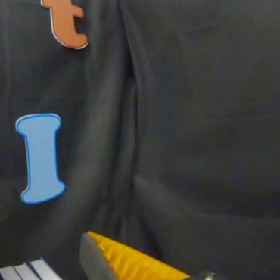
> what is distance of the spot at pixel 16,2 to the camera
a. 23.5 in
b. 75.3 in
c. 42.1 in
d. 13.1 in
a
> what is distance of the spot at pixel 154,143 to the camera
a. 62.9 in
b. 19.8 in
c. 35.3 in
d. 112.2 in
c
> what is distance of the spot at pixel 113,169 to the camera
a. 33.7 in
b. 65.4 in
a
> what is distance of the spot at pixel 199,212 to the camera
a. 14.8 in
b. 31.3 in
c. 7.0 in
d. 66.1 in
b
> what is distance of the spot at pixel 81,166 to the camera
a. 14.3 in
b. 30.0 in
b
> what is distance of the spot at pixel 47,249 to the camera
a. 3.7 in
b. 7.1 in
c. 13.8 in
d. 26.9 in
d
